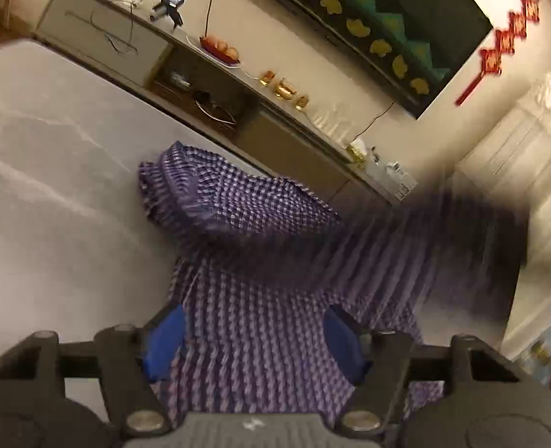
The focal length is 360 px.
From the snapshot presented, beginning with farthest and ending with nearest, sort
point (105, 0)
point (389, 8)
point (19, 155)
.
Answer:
point (389, 8) > point (105, 0) > point (19, 155)

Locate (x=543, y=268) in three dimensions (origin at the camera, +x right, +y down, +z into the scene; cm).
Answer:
(157.5, 24.4, 170.2)

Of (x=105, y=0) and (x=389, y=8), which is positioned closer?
(x=105, y=0)

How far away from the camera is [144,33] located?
1.320m

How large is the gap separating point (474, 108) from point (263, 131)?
5.022 ft

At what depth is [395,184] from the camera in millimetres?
2189

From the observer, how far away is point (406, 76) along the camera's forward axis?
1.890 meters

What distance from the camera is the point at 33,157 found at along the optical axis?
293 millimetres

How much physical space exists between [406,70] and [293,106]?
0.696 metres

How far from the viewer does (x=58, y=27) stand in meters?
1.217

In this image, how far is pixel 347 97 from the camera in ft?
6.513

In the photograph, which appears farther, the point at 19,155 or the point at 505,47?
the point at 505,47

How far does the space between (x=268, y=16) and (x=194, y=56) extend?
474 mm

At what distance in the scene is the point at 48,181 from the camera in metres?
0.290

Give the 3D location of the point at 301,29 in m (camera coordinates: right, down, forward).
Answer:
(0.151, -1.034, 1.752)

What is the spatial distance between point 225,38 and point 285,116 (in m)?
0.546

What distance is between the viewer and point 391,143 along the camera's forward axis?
85.71 inches
